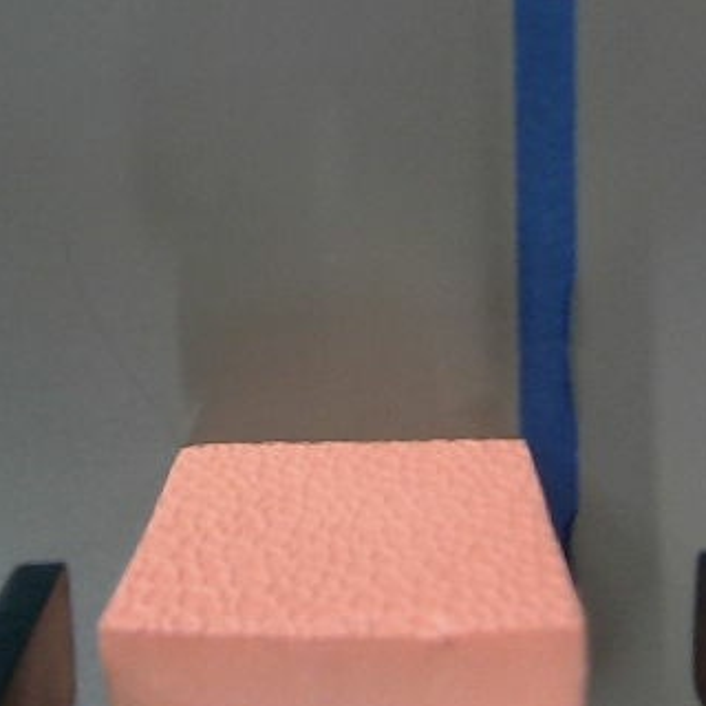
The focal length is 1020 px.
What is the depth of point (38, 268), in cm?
17.7
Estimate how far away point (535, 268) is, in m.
0.171
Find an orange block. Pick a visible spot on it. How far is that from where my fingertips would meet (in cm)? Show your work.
Where the fingertips would meet: pixel (376, 582), depth: about 16.0 cm
Orange block: pixel (332, 590), depth: about 12.9 cm
Forward = object depth - fingertip depth = 12.9 - 16.0 = -3.1 cm
Right of the fingertips: about -0.8 cm
Down from the fingertips: about -1.0 cm
Distance = sqrt(forward^2 + right^2 + down^2) = sqrt((-3.1)^2 + (-0.8)^2 + (-1.0)^2) = 3.4 cm
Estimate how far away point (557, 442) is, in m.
0.175
